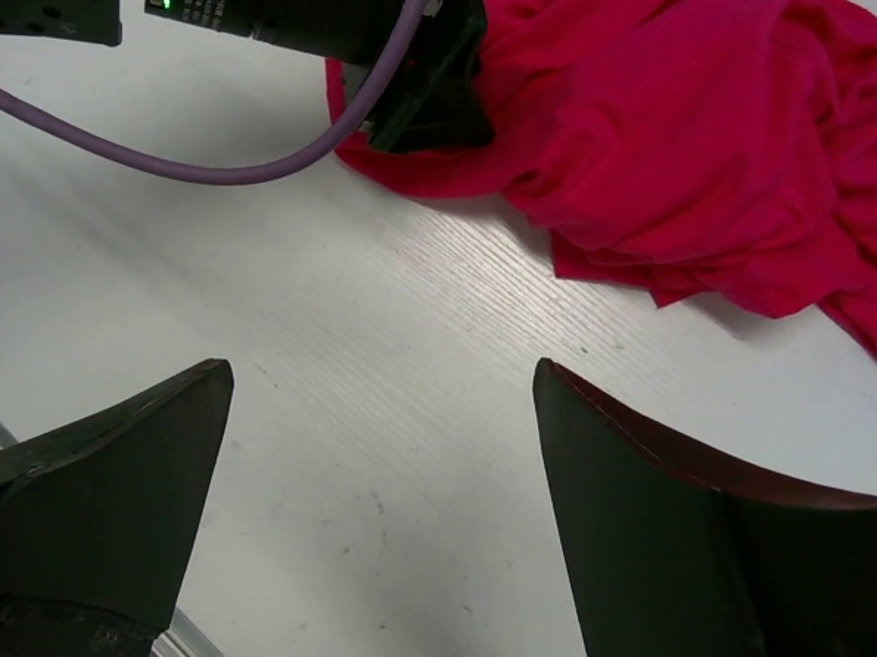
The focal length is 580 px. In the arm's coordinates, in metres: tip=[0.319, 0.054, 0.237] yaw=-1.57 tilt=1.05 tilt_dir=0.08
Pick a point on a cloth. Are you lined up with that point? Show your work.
Cloth: pixel (681, 111)
Where the gripper would land if lowered straight down: (444, 393)
Error right in the image ≈ 0.128 m
Error up in the image ≈ 0.142 m
Image right, in the arm's axes = (cos(yaw), sin(yaw)) = (cos(-1.57), sin(-1.57)) = (0.001, -1.000)
Image up, in the arm's axes = (-sin(yaw), cos(yaw)) = (1.000, 0.001)
Move = error right × image right + error up × image up = 0.128 × (0.001, -1.000) + 0.142 × (1.000, 0.001) = (0.142, -0.128) m
New position = tip + move = (0.319, 0.054) + (0.142, -0.128) = (0.461, -0.074) m
Length of the move = √(0.142² + (-0.128)²) = 0.191 m
Lined up (within 0.02 m)? 0.191 ≥ 0.02, so no
